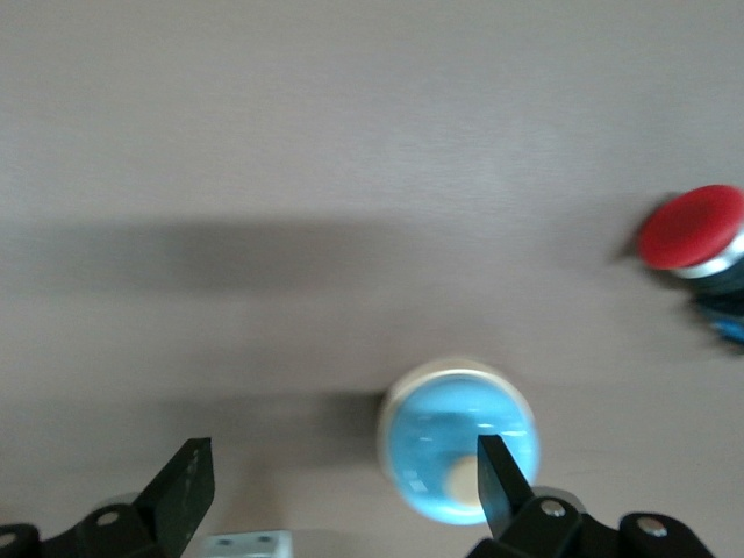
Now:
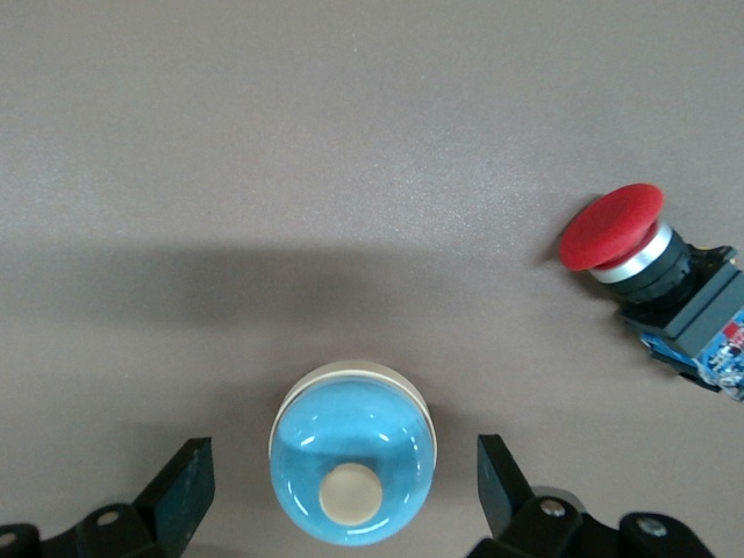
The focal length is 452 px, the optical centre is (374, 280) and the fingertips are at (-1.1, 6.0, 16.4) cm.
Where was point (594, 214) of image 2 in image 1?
[676, 214]
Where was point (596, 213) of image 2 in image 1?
[678, 213]
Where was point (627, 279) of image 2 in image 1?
[710, 275]
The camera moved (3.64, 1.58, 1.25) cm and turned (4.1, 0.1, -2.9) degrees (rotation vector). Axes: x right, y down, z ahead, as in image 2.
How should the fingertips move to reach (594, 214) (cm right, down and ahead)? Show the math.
Same point in image 1: (676, 214)
Lens distortion: small
Without the rotation = (676, 214) rotated by (-4.1, -0.1, 2.9) degrees = (675, 262)
Disparity in x = 675 - 594 = 81 px
Pixels from centre = 675 - 374 = 301 px
Depth = (focal length * move right - pixels from centre * move ahead) / disparity = (452 * 3.64 - 301 * 1.25) / 81 = (1645.28 - 376.25) / 81 = 1269.03 / 81 = 15.7 cm
Right of the camera = (x - centre x) * depth / focal length = (594 - 374) * 15.7 / 452 = 7.6 cm
Down from the camera = (y - centre y) * depth / focal length = (214 - 280) * 15.7 / 452 = -2.3 cm
Offset = (right, down, depth) - fingertips = (7.6, -2.3, 15.7) - (-1.1, 6.0, 16.4) = (8.7, -8.3, -0.7) cm
Would closing now pinch that exact spot? no
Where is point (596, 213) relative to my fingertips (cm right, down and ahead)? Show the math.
Same point in image 1: (678, 213)
Lens distortion: small
Without the rotation = (678, 213) rotated by (-4.1, -0.1, 2.9) degrees = (677, 261)
Disparity in x = 677 - 596 = 81 px
Pixels from centre = 677 - 374 = 303 px
Depth = (focal length * move right - pixels from centre * move ahead) / disparity = (452 * 3.64 - 303 * 1.25) / 81 = (1645.28 - 378.75) / 81 = 1266.53 / 81 = 15.6 cm
Right of the camera = (x - centre x) * depth / focal length = (596 - 374) * 15.6 / 452 = 7.7 cm
Down from the camera = (y - centre y) * depth / focal length = (213 - 280) * 15.6 / 452 = -2.3 cm
Offset = (right, down, depth) - fingertips = (7.7, -2.3, 15.6) - (-1.1, 6.0, 16.4) = (8.8, -8.3, -0.8) cm
Would closing now pinch that exact spot? no
